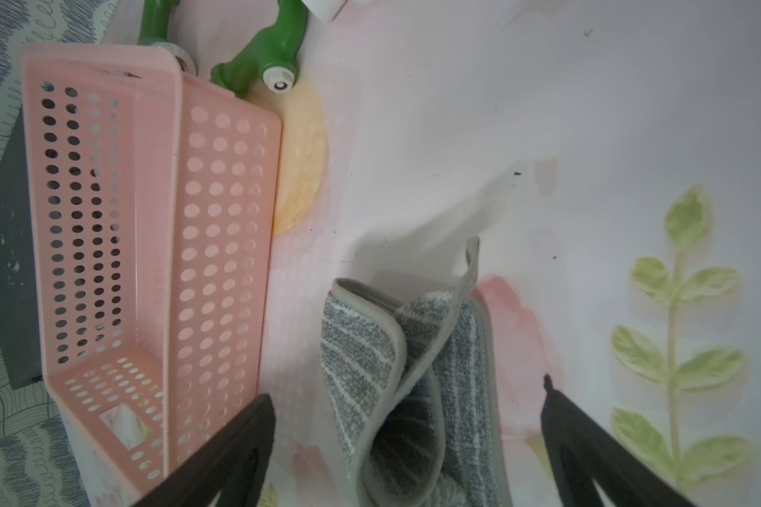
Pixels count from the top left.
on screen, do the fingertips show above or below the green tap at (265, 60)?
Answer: Below.
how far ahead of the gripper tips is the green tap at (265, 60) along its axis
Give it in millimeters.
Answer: Around 190 millimeters.
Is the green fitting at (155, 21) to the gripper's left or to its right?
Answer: Left.
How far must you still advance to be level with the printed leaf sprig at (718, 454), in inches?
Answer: Around 1.0 inches.
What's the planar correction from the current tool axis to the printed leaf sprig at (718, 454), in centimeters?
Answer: 15.8 centimeters right, 6.5 centimeters down.
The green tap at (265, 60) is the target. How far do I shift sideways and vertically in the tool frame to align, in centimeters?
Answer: 10.8 centimeters left, 11.0 centimeters up.
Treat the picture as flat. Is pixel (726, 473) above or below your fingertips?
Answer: Below.
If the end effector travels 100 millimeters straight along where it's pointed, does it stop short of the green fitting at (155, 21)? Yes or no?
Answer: Yes.
